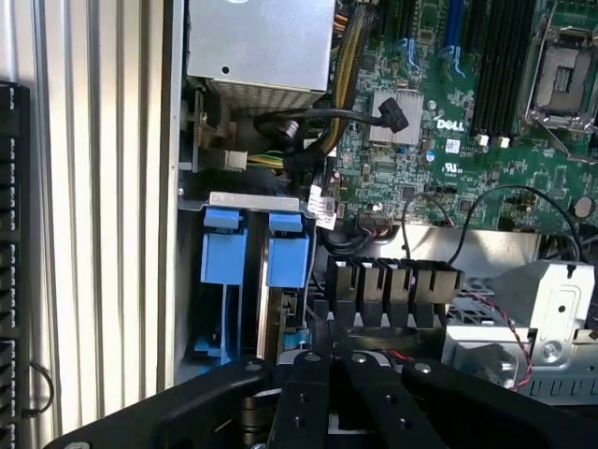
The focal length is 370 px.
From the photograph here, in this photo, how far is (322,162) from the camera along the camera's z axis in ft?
0.918

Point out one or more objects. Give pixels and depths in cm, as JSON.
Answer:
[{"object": "disk", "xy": [285, 280], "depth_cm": 19.5}]

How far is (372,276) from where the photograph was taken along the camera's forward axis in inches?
10.63

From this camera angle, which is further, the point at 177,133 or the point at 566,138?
the point at 566,138

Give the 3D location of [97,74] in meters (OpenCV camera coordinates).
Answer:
(-0.170, -0.131, 0.308)

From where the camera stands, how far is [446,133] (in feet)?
1.092

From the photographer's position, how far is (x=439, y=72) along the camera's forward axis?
0.321m

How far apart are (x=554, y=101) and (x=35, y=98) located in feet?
1.503

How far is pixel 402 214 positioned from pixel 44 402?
0.396 m

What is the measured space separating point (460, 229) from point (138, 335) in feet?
1.109

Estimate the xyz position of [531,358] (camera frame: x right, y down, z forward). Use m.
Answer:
(0.188, 0.105, 0.294)

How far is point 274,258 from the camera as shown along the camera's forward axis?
192mm

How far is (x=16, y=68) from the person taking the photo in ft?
0.978

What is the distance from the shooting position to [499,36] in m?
0.319

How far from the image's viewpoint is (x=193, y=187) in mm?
194

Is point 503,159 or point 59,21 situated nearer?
point 59,21

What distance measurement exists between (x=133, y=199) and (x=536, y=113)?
1.244 ft

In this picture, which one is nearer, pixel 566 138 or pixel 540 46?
pixel 540 46
